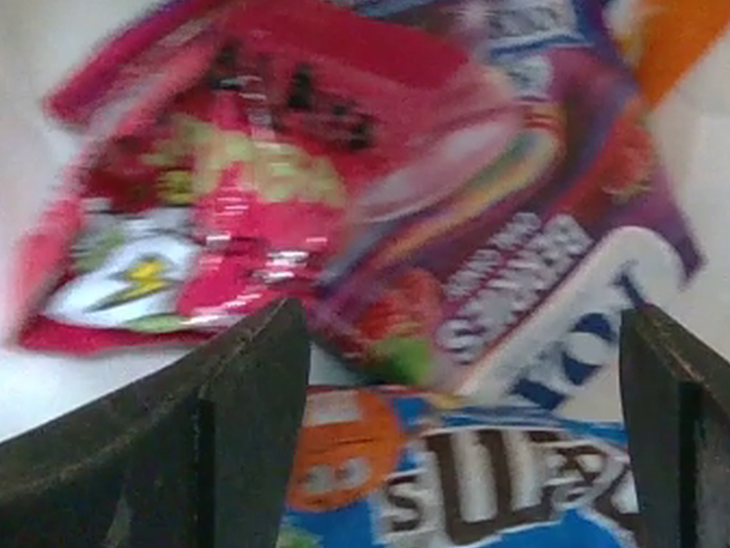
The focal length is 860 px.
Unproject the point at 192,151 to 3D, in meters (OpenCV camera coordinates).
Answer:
(-0.035, -0.026, 0.184)

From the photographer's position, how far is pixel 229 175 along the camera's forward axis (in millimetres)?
183

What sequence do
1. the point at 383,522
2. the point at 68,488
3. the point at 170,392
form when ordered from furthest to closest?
the point at 383,522
the point at 170,392
the point at 68,488

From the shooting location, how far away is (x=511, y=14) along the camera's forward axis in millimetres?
207

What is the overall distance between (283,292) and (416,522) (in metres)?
0.056

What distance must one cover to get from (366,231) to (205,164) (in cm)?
3.9

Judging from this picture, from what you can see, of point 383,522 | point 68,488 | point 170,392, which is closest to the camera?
point 68,488

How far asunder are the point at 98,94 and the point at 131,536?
5.12 inches

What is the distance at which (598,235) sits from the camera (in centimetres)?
22.6

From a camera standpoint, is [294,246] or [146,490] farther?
[294,246]

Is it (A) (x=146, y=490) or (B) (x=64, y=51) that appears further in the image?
(B) (x=64, y=51)

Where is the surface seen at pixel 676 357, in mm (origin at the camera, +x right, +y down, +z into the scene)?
(40, 11, 106)

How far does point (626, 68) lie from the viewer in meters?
0.225

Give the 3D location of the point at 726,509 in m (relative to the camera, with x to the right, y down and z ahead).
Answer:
(0.033, 0.021, 0.075)

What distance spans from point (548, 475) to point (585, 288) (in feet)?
0.188

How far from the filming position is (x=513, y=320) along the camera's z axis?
0.215 meters

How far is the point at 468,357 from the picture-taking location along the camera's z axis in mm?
211

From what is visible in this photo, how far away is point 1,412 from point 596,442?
0.416ft

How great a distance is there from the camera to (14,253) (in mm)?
194

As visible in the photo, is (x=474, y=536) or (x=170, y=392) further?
(x=474, y=536)

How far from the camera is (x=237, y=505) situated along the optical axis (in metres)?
0.114

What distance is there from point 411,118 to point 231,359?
9.7 centimetres

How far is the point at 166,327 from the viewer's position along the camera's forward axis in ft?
0.598
